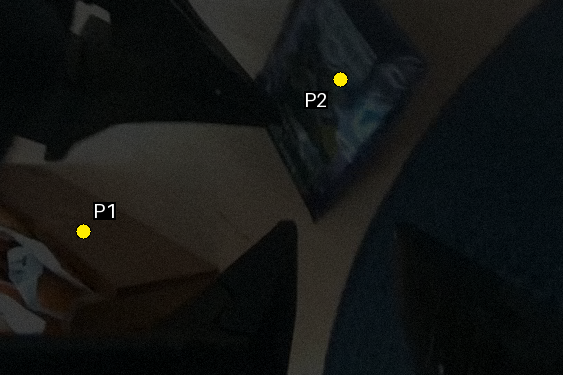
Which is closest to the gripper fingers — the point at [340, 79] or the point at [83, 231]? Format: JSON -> {"value": "point at [340, 79]"}
